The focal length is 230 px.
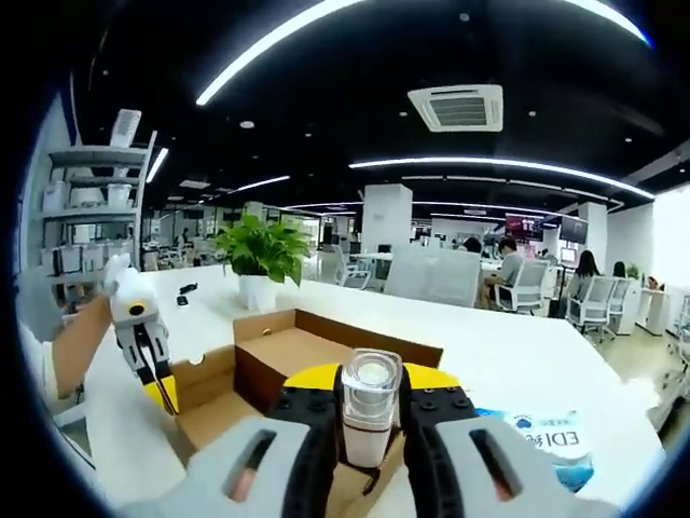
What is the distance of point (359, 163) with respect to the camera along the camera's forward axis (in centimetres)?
414.3

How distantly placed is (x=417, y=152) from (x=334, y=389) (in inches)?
157.05

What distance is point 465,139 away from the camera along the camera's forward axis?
2747 millimetres

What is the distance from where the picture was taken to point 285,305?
2.714 feet

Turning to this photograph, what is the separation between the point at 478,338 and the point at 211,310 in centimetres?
88.7

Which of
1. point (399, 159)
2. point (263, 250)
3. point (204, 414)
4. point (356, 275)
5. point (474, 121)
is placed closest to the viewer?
point (204, 414)

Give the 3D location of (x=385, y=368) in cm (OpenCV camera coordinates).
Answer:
(1.1, 5.4, 10.7)

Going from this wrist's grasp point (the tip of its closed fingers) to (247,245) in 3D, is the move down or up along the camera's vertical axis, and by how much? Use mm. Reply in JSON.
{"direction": "up", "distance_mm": 112}

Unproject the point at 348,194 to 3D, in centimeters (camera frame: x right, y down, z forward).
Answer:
(-35.7, -162.9, 524.0)

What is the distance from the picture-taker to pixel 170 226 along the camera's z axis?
4.235 meters

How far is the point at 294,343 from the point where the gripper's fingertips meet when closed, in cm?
28.3

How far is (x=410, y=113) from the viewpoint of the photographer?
2347 mm

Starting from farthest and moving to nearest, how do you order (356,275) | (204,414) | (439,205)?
(439,205), (356,275), (204,414)

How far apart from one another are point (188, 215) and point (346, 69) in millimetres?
5464

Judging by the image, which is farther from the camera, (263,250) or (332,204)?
(332,204)

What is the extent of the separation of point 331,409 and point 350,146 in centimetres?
393.0

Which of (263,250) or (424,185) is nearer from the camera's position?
(263,250)

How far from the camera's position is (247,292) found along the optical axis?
71.2 centimetres

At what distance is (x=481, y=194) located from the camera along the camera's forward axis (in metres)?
4.814

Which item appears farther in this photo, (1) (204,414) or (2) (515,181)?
(2) (515,181)

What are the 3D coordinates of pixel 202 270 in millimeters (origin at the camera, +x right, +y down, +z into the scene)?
(-1214, 53, 1393)

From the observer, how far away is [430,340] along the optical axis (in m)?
0.599

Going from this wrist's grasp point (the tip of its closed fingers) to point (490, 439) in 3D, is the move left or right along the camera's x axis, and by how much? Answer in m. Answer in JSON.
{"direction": "right", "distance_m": 0.025}

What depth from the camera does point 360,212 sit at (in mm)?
5271

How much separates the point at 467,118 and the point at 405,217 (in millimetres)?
3276

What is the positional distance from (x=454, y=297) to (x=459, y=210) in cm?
448.5

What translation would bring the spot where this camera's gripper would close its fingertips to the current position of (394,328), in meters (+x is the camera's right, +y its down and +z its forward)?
(0.083, 0.148, 0.557)
